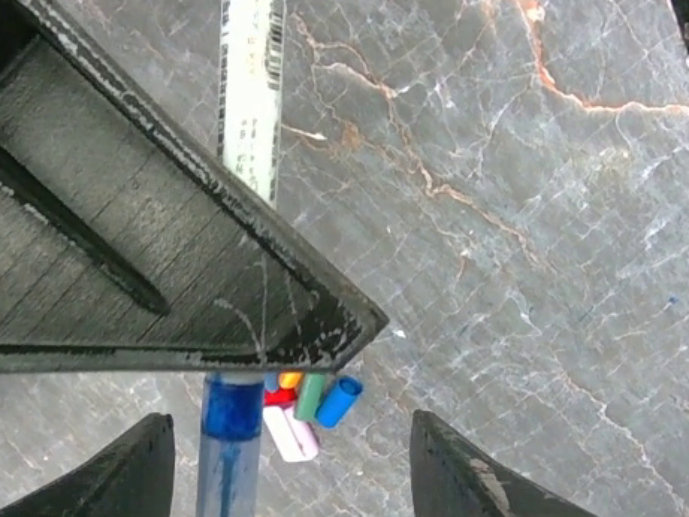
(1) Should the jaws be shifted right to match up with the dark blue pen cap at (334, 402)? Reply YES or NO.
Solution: YES
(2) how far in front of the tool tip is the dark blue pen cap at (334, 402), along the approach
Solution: The fingertips would come level with the dark blue pen cap at (334, 402) after a forward move of 13.0 cm.
